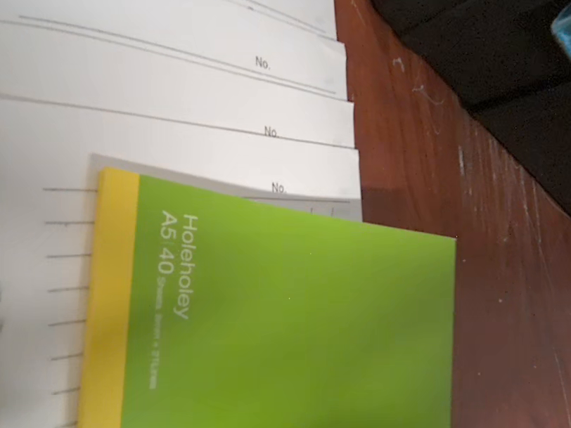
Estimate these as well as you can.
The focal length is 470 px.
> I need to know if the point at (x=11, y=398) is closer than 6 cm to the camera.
No
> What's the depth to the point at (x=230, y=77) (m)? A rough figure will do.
I'd say 0.16 m.
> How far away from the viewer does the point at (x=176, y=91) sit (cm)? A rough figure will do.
Maybe 15 cm.
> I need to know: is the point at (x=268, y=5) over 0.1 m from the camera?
Yes
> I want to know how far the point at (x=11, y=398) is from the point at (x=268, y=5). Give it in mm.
That's roughly 148 mm.
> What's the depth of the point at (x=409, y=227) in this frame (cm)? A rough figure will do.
About 24 cm.
